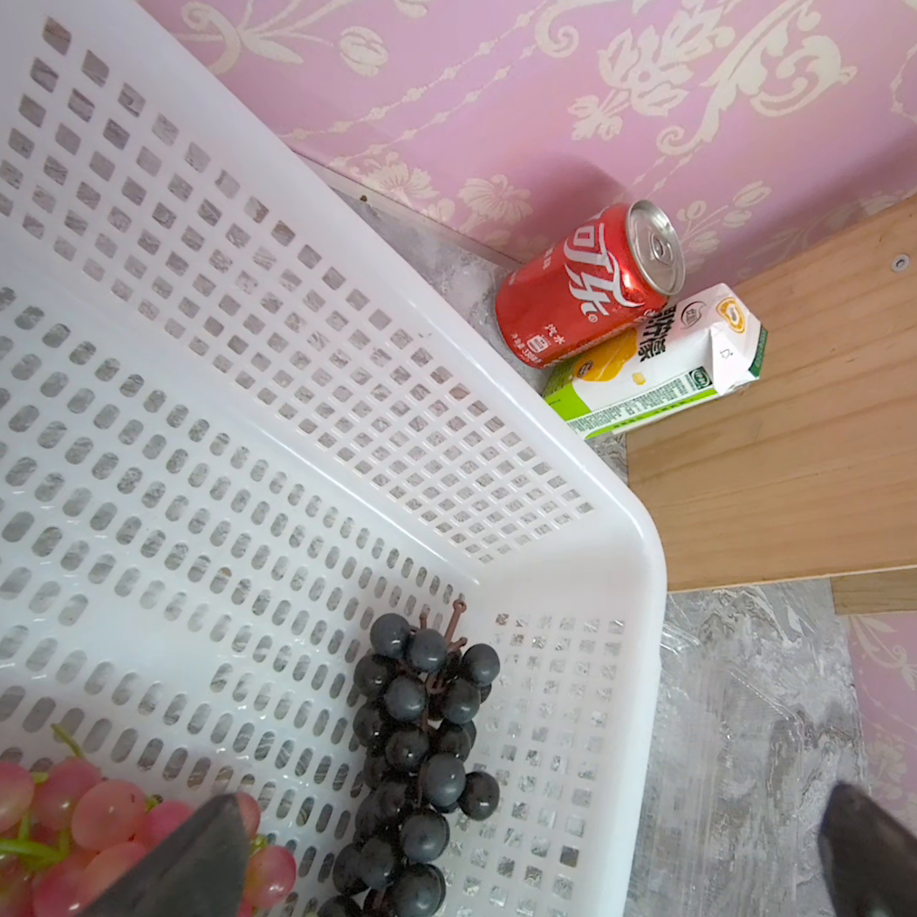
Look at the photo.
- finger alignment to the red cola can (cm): 3.8 right, 3.6 up
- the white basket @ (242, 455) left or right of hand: left
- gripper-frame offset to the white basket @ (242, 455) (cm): 13.3 left, 2.1 down, 18.2 forward
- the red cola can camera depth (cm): 33.0
